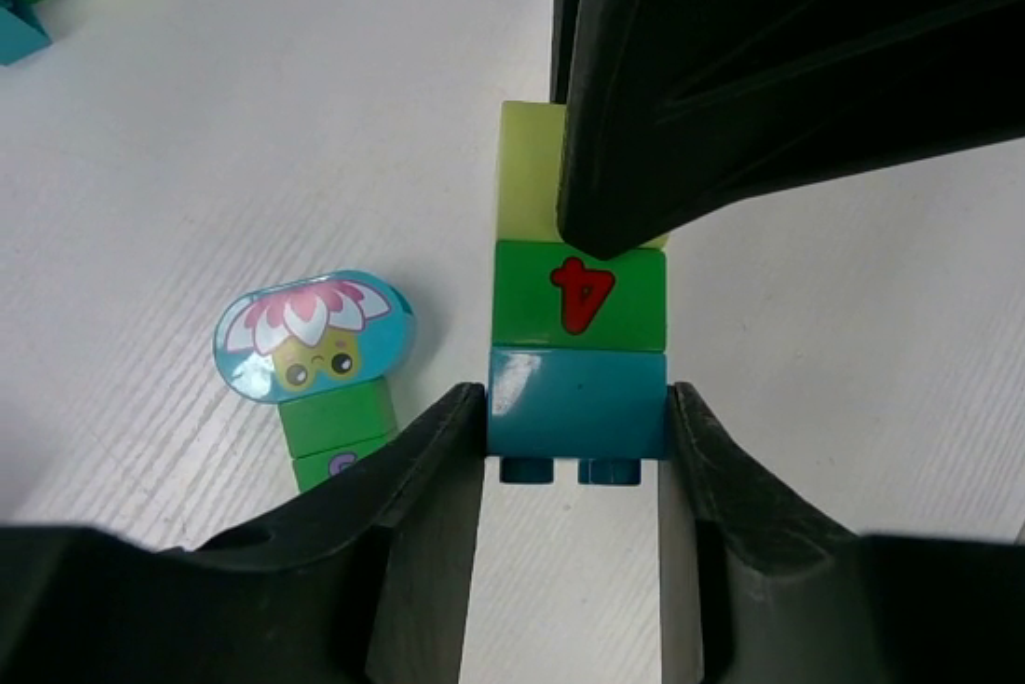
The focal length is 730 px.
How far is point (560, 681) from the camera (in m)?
0.276
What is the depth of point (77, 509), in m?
0.258
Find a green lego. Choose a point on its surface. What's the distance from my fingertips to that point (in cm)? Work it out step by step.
Where the fingertips would meet: at (561, 403), depth ≈ 14.9 cm
Green lego: at (312, 466), depth ≈ 23.9 cm
Forward = object depth − fingertip depth = 23.9 − 14.9 = 9.0 cm
Right of the fingertips ≈ -8.6 cm
Down from the fingertips ≈ 3.1 cm
Straight-line distance = √(forward² + right² + down²) = √(9.0² + (-8.6)² + 3.1²) = 12.8 cm
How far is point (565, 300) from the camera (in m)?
0.128
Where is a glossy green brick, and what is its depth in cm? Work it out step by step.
Location: (552, 300)
Edges: (495, 293), (665, 300)
Apparent span = √((665 − 495)² + (300 − 293)²) = 170 px
Actual span ≈ 3.0 cm
Depth = focal length × actual span / apparent span = 730 × 3.0 / 170 = 12.9 cm
